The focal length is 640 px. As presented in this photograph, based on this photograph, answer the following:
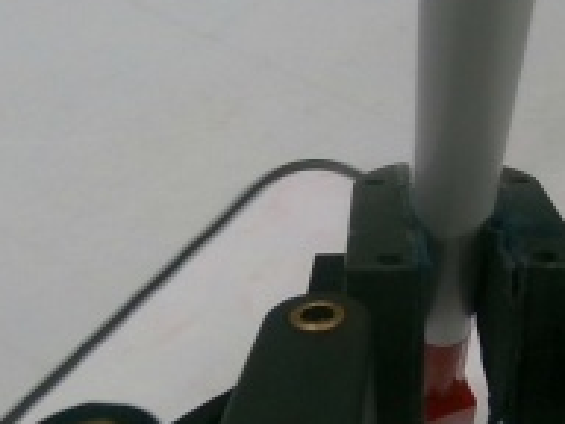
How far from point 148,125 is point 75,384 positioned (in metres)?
0.091

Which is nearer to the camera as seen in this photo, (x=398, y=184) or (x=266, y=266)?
(x=398, y=184)

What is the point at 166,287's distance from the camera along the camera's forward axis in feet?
0.561

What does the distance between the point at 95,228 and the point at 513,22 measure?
146mm

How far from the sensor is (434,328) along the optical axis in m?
0.101

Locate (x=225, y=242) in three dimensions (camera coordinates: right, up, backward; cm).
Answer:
(-1.5, -0.9, -17.8)

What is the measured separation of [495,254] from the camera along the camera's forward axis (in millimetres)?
88

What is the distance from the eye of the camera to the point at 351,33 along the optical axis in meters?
0.238

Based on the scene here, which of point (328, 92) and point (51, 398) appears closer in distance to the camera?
point (51, 398)

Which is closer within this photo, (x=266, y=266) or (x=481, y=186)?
(x=481, y=186)

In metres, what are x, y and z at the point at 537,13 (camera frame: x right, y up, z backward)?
(0.097, 0.076, -0.235)

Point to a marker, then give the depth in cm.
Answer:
(475, 101), 7.6 cm

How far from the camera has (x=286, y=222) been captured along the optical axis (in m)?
0.180

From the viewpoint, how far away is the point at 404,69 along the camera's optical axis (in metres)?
0.222

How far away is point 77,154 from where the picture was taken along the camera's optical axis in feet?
0.694

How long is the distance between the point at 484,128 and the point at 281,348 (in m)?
0.037

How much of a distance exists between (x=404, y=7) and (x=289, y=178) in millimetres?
99

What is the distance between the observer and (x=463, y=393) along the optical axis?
10.9cm
